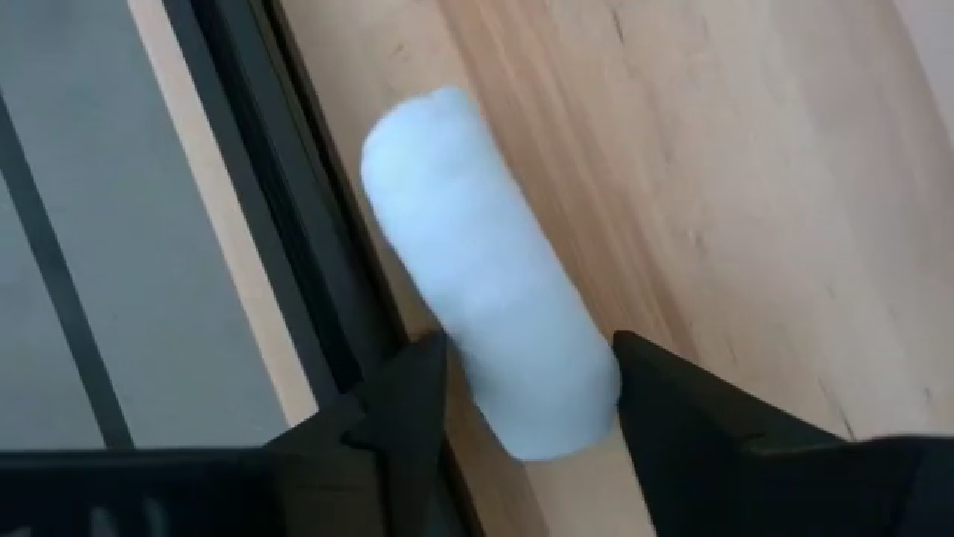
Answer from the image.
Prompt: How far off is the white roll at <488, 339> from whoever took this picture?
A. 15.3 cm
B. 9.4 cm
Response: B.

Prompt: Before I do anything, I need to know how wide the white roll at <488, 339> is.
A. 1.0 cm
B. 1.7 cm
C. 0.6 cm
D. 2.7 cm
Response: D.

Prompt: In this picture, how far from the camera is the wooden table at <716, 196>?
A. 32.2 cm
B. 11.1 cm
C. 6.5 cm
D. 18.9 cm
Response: B.

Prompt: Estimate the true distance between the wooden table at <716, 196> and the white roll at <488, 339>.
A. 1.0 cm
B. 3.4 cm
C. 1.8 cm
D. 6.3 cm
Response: D.

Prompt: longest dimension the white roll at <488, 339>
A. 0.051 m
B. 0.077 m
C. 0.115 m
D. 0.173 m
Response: B.

